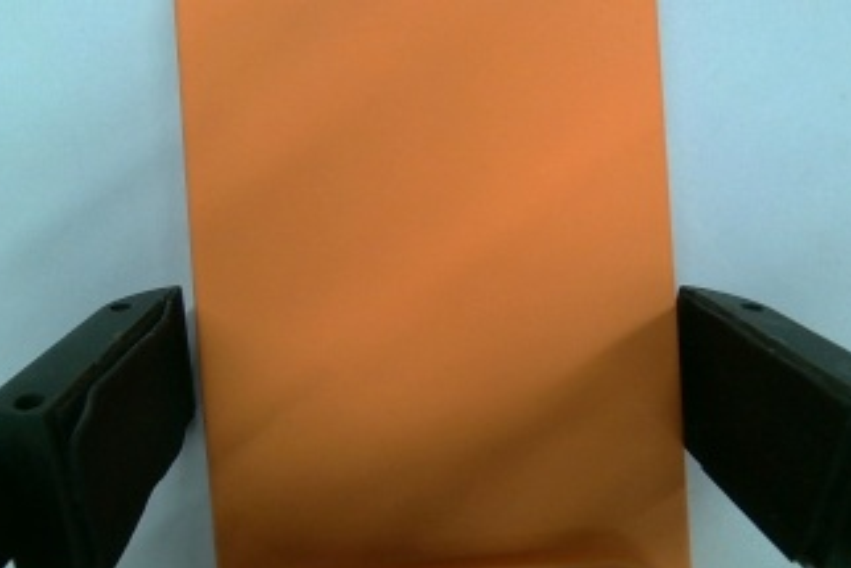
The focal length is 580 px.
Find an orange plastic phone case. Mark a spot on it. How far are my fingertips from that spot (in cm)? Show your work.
Where the fingertips would meet: at (442, 327), depth ~ 11.2 cm
Orange plastic phone case: at (424, 138), depth ~ 8.1 cm
Forward = object depth - fingertip depth = 8.1 - 11.2 = -3.1 cm
Right of the fingertips ~ -0.5 cm
Down from the fingertips ~ -2.7 cm
Distance = sqrt(forward**2 + right**2 + down**2) = sqrt((-3.1)**2 + (-0.5)**2 + (-2.7)**2) = 4.1 cm
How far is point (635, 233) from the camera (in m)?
0.08
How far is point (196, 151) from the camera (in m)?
0.08
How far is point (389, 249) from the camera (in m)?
0.08
